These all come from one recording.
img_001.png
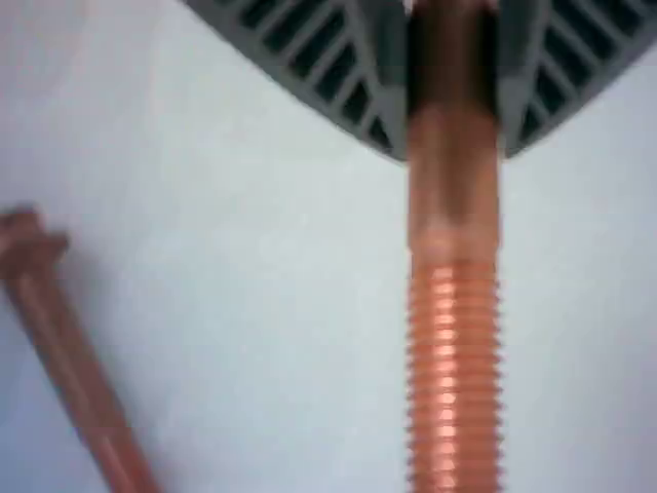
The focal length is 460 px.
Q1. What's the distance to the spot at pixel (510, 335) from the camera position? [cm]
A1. 21.9 centimetres

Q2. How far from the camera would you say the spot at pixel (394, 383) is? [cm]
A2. 23.3 centimetres

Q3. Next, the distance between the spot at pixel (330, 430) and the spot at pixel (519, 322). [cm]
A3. 11.0 centimetres

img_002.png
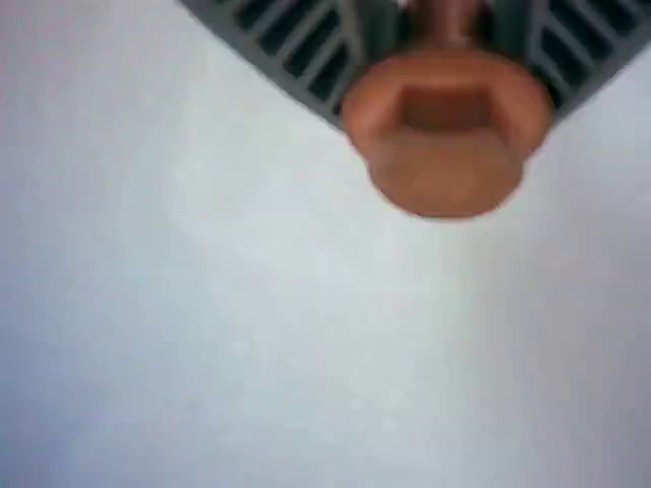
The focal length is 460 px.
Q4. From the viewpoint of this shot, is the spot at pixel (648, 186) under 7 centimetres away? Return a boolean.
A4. False

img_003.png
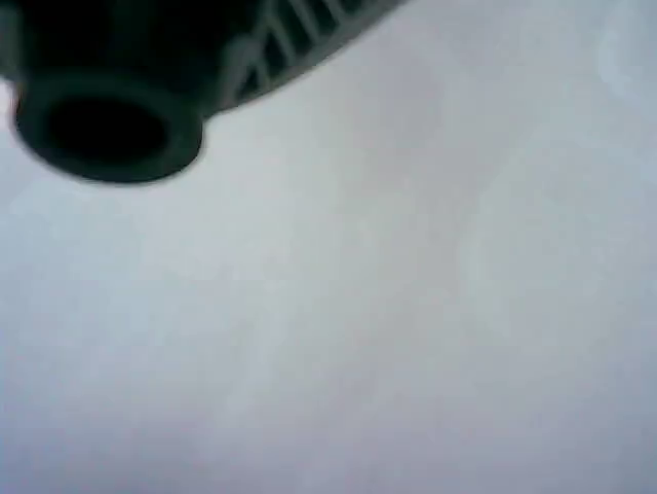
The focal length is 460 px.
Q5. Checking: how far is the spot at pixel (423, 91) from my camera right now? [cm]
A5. 18.3 centimetres

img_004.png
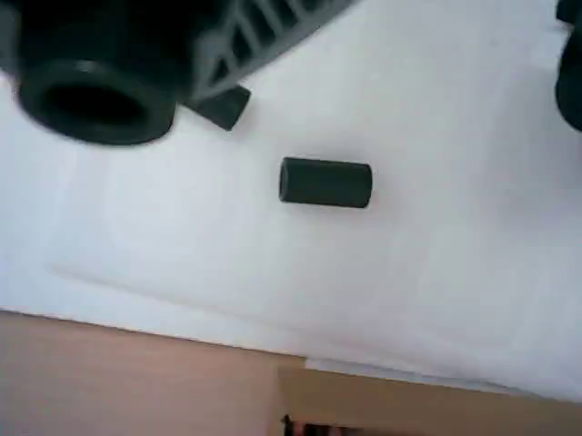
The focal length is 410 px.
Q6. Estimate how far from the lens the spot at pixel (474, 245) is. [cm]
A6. 5.0 centimetres

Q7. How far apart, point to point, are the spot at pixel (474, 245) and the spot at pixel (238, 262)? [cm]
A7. 2.8 centimetres

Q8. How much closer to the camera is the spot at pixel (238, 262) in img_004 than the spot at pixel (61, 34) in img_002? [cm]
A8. 8.1 centimetres

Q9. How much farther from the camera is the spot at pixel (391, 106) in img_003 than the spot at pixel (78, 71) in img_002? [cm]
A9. 5.3 centimetres

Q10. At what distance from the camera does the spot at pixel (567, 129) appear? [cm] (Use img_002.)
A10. 12.8 centimetres

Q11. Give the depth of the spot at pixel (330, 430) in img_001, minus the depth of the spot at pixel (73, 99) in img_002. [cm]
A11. 10.7 centimetres

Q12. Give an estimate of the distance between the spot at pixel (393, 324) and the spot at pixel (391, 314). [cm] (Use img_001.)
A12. 0.6 centimetres

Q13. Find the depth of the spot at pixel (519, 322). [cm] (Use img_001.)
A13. 21.7 centimetres

